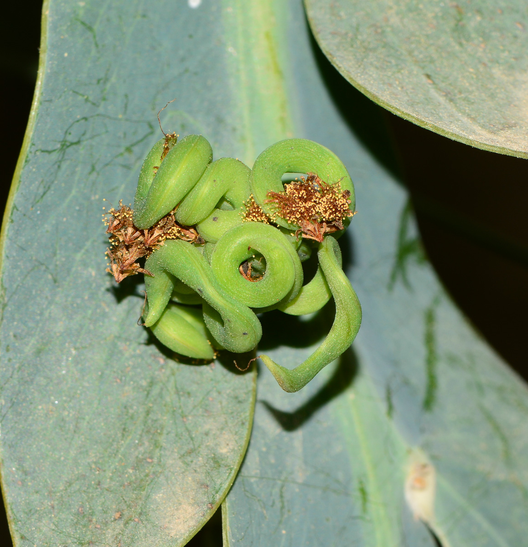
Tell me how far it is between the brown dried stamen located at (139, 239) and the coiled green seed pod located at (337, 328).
Somewhere around 1.7 centimeters.
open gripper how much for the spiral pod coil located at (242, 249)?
About 1.9 centimeters, judging by the image.
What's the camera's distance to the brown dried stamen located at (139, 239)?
About 6.7 centimeters from the camera.
